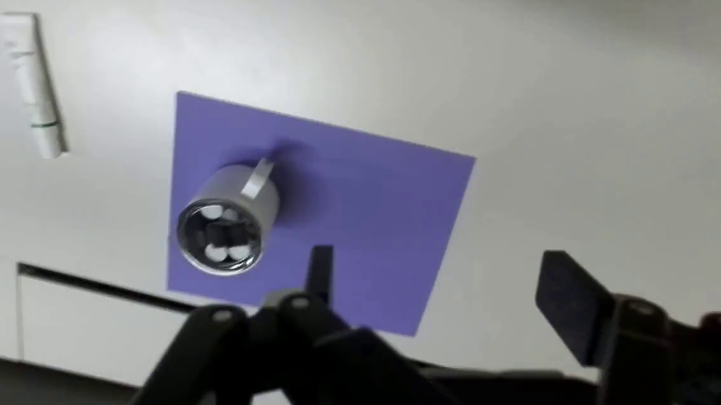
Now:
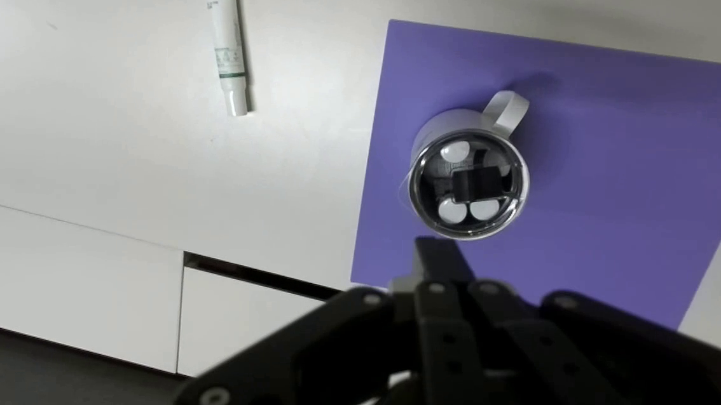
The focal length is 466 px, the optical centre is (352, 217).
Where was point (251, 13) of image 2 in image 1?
[58, 74]
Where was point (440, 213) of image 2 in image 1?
[206, 254]
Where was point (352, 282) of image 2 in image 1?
[170, 289]
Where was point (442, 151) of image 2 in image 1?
[202, 210]
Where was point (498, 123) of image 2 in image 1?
[243, 192]
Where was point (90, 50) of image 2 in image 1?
out of view
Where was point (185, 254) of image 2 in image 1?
[19, 264]
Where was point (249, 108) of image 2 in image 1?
[63, 149]
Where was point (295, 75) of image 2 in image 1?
[102, 127]
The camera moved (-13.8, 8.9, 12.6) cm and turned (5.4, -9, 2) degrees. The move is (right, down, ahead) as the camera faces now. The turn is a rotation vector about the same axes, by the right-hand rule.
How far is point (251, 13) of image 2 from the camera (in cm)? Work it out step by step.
Match in image 1: (58, 74)
Lens distortion: small
With the camera's turn undone = (58, 74) rotated by (-5.4, 9, -2) degrees = (153, 138)
Parallax in y = 138 - 13 = 125 px
Pixels from centre = 138 - 217 = -79 px
Depth = (focal length * move down - pixels from centre * move ahead) / parallax = (466 * 8.9 - (-79) * 12.6) / 125 = (4147.4 - (-995.4)) / 125 = 5142.8 / 125 = 41.1 cm
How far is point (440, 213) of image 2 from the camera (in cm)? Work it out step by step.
Match in image 1: (206, 254)
Lens distortion: small
With the camera's turn undone = (206, 254) rotated by (-5.4, 9, -2) degrees = (284, 300)
Parallax in x = 284 - 440 = -156 px
Pixels from centre = 284 - 352 = -68 px
Depth = (focal length * move right - pixels from centre * move ahead) / parallax = (466 * (-13.8) - (-68) * 12.6) / (-156) = (-6430.8 - (-856.8)) / (-156) = -5574 / (-156) = 35.7 cm
